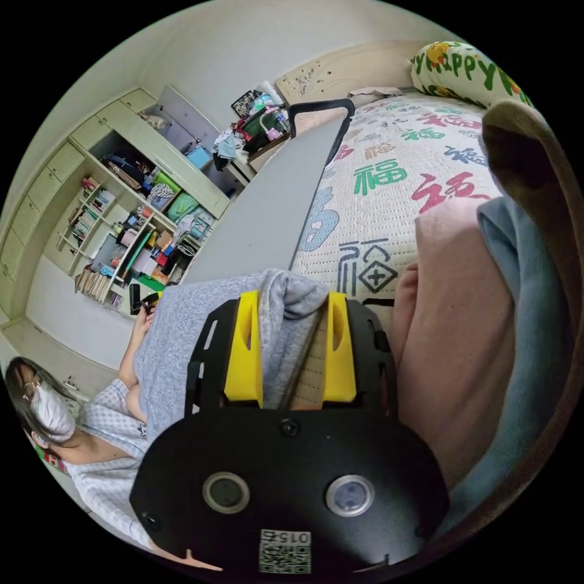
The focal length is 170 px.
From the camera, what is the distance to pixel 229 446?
0.039 metres

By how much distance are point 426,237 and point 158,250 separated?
2973mm

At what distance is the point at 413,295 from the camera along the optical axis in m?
0.121

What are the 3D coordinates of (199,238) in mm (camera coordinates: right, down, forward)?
(-1441, -895, 2301)

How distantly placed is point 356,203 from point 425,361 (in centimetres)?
26.0

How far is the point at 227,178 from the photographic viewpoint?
252.3 centimetres

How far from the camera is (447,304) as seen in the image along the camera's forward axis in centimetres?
7.7

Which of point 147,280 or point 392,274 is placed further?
point 147,280

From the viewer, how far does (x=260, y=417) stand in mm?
48

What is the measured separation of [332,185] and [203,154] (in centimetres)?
306.0

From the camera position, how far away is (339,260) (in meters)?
0.216

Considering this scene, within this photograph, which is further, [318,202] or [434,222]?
[318,202]

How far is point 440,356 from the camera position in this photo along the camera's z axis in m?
0.070

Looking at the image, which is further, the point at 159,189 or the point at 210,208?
the point at 210,208

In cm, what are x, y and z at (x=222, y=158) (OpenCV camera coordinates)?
(-86.4, -167.5, 156.8)

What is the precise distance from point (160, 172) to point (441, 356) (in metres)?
3.001

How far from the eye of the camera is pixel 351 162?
1.080 feet
